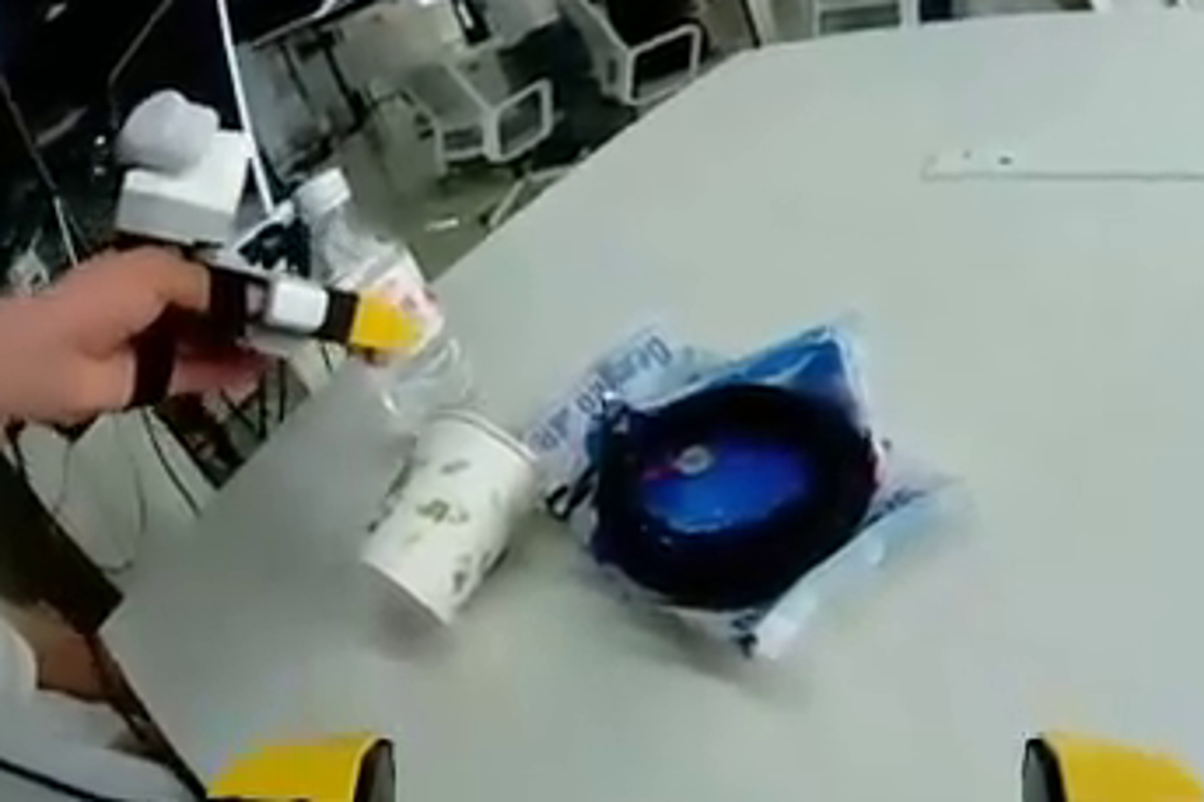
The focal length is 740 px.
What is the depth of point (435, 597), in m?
0.289
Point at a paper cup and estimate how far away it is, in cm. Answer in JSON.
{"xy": [449, 516], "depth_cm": 29.6}
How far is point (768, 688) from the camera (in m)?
0.238
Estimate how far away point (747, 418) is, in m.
0.311
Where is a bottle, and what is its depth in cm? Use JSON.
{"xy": [425, 383], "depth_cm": 42.3}
